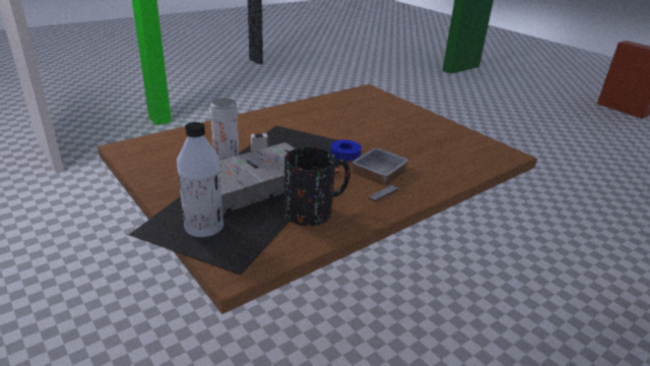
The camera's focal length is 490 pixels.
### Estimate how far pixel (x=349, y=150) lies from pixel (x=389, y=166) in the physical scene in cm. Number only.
9.4

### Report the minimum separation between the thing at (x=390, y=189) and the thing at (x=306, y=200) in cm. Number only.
6.2

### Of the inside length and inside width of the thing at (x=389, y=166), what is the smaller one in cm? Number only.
7.6

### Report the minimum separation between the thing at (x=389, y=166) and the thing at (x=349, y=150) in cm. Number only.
1.9

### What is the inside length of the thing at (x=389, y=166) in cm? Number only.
8.6

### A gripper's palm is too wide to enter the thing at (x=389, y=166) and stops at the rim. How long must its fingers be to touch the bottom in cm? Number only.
1.7

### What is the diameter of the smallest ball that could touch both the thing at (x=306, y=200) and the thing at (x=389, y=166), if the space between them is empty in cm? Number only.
10.9

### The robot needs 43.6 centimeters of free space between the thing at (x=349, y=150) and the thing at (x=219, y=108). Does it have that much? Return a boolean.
False

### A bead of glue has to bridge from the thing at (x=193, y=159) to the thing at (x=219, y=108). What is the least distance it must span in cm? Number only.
18.0

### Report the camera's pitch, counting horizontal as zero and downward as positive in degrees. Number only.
31

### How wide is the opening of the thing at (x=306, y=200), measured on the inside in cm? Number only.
8.2

